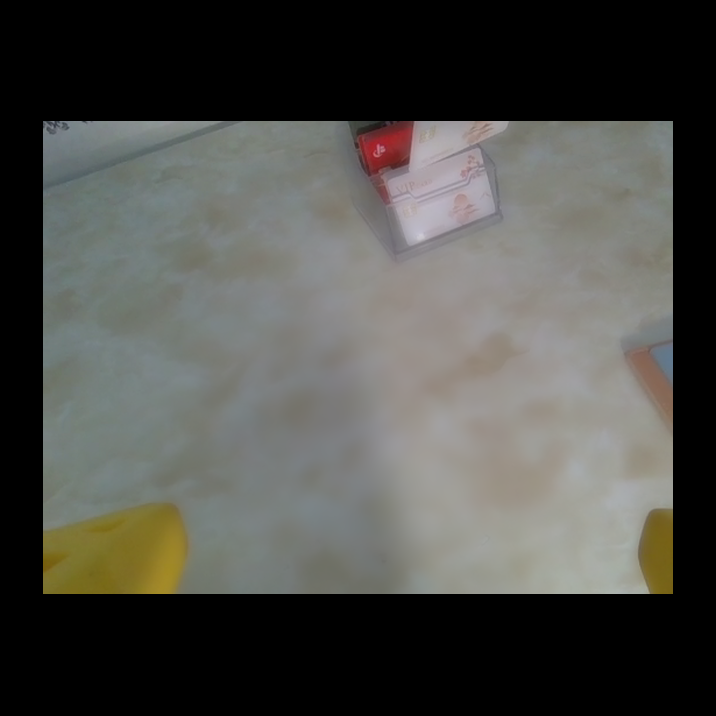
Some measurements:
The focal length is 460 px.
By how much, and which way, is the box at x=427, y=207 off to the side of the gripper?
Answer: Right 1.3 cm
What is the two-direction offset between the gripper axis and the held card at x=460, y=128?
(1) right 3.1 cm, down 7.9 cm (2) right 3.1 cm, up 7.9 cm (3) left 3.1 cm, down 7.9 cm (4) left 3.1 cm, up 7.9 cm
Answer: 2
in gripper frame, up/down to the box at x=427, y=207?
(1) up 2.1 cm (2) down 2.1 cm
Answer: 1
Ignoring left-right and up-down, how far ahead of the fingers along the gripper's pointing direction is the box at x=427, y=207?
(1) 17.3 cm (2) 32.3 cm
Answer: 2
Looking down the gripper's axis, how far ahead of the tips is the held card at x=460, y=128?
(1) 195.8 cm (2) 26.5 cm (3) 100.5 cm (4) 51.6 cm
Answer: 2
